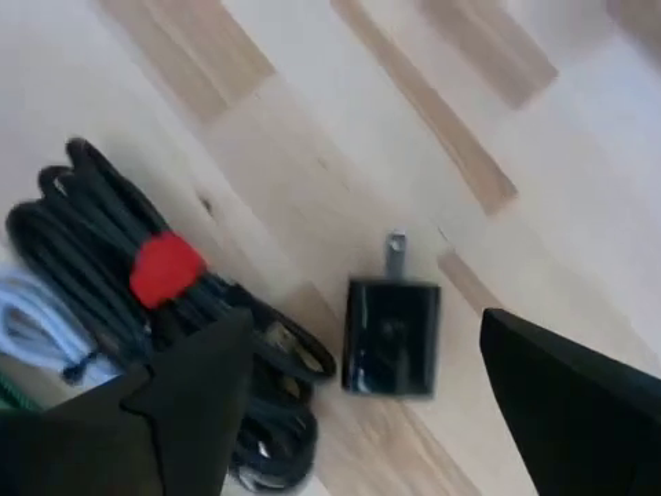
Query: My fingers vs the black plug adapter: how far apart, left to right? Report lengths in m. Number only. Count right as positive.
Result: 0.010
Query: Forward distance along the gripper's pointing direction, fingertips to the black plug adapter? Report lengths in m. Number only.
Result: 0.031
Query: Quick one: in the hand's frame, is the black plug adapter up or down from the tool line, and how far? Report lengths in m. Number only. Use signs: + is up.
Result: -0.020
